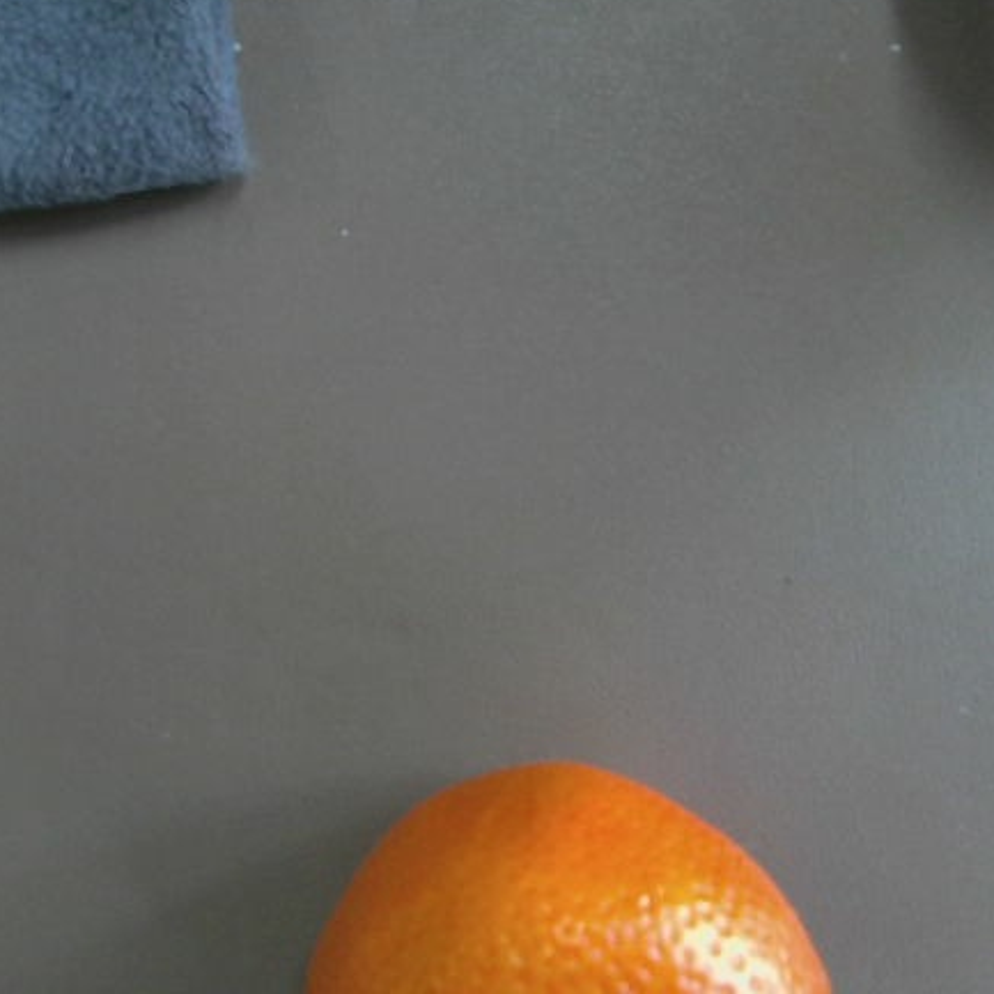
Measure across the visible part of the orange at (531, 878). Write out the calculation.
Actual size ≈ 6.0 cm
Edge pixels: (354, 878), (770, 878)
Size in pixels = 770 - 354 = 416 px
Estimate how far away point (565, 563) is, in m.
0.184
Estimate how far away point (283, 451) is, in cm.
18.6
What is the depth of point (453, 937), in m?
0.132
